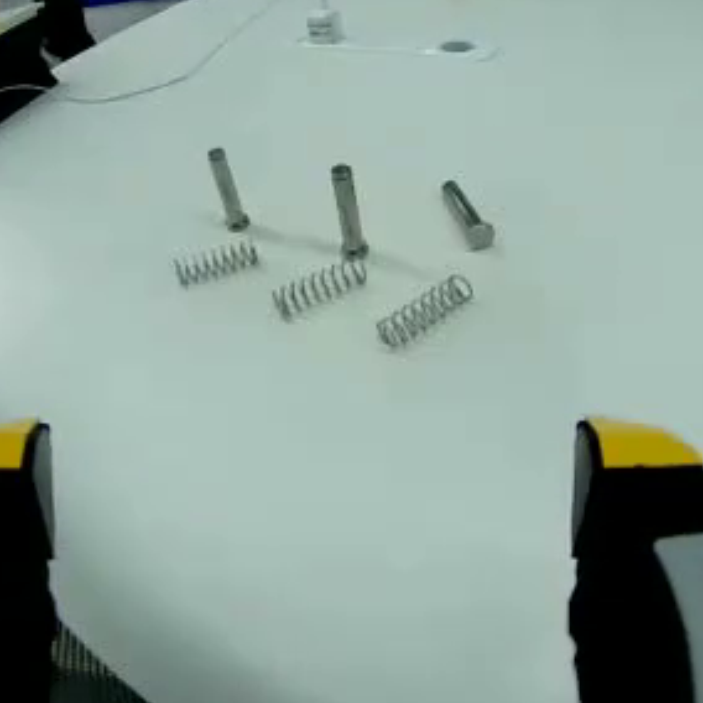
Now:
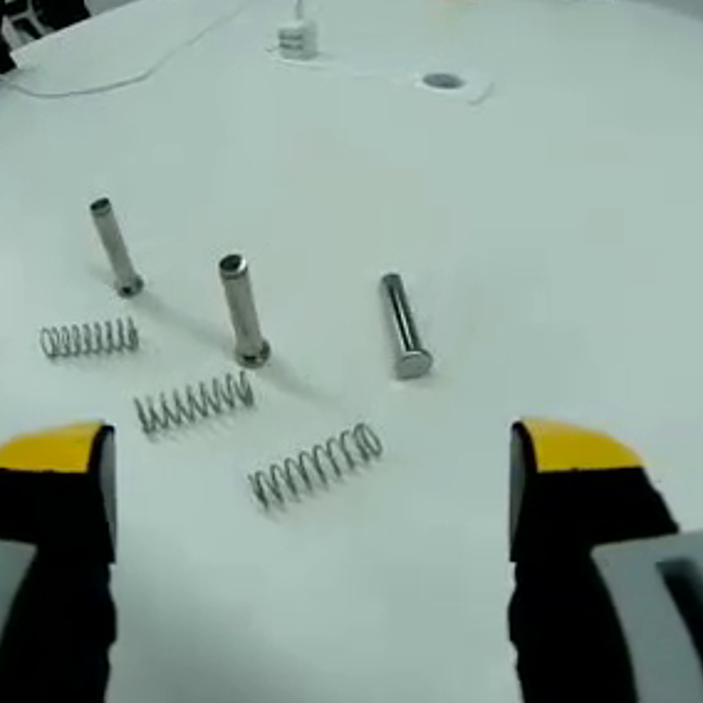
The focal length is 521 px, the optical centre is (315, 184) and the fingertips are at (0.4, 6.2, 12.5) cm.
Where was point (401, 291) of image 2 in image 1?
[459, 191]
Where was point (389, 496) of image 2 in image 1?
[482, 336]
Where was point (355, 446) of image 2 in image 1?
[452, 292]
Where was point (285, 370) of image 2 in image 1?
[381, 258]
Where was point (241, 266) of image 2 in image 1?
[348, 172]
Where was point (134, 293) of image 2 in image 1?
[243, 227]
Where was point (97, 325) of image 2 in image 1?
[222, 249]
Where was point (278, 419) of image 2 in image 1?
[384, 289]
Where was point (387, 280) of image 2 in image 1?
[446, 187]
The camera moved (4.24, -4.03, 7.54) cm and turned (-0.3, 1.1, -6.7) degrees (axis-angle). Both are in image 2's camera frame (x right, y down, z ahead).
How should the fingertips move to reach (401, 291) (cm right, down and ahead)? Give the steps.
In image 1: (459, 191)
Lens distortion: small
Without the rotation = (459, 191) rotated by (0.3, -1.1, 6.7) degrees = (447, 204)
Shift in y = 204 - 291 = -87 px
Pixels from centre = 204 - 184 = 20 px
Depth = (focal length * move down - pixels from centre * move ahead) / shift = (521 * (-4.03) - 20 * 7.54) / (-87) = (-2099.63 - 150.8) / (-87) = -2250.43 / (-87) = 25.9 cm
Right of the camera: about 4.4 cm
Down from the camera: about 5.5 cm
From the fingertips = (right, down, depth) - fingertips = (4.4, 5.5, 25.9) - (0.4, 6.2, 12.5) = (4.0, -0.7, 13.4) cm
If I closed now, would that point be between the fingertips? no
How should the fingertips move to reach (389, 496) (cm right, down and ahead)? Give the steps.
In image 1: (482, 336)
Lens distortion: too large to triangulate
Estimated depth: about 17.1 cm
Right of the camera: about 2.8 cm
Down from the camera: about 11.9 cm
From the fingertips = (right, down, depth) - fingertips = (2.8, 11.9, 17.1) - (0.4, 6.2, 12.5) = (2.4, 5.7, 4.6) cm
If I closed now, would that point be between the fingertips? no
